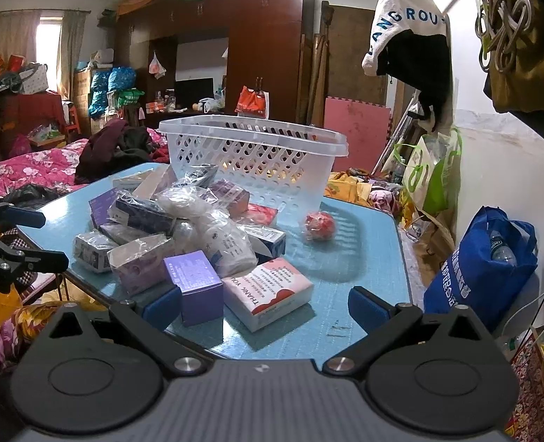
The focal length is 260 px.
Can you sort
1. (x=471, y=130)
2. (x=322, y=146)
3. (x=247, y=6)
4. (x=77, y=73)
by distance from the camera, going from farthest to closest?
1. (x=77, y=73)
2. (x=247, y=6)
3. (x=471, y=130)
4. (x=322, y=146)

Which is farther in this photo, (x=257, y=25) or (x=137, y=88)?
(x=137, y=88)

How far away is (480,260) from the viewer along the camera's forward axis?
40.8cm

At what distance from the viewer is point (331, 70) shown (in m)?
2.495

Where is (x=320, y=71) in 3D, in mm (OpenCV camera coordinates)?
(524, -1589, 2428)

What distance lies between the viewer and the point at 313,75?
2.433 metres

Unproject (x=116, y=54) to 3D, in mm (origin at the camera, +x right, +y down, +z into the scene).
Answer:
(-2179, -2387, 2659)

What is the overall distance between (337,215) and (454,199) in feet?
2.576

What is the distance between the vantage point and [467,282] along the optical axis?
0.441 metres

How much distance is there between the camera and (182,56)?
2.866 m

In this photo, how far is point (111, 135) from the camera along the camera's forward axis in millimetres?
1198

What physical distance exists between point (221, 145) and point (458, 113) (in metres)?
1.131

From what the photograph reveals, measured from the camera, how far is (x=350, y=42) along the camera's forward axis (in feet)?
7.526

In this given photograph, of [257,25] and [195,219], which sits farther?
[257,25]

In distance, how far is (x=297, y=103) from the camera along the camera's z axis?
2.345 metres

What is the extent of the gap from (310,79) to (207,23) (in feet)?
4.308

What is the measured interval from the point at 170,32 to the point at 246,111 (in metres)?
1.518

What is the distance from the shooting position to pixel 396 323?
7.4cm

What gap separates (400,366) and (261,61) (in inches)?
107.35

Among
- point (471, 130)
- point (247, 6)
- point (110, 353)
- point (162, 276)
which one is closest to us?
point (110, 353)

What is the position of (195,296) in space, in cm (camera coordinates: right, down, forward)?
(-5.9, 5.8, 19.1)

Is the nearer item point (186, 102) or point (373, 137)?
point (373, 137)

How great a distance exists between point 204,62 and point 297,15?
1.416 meters
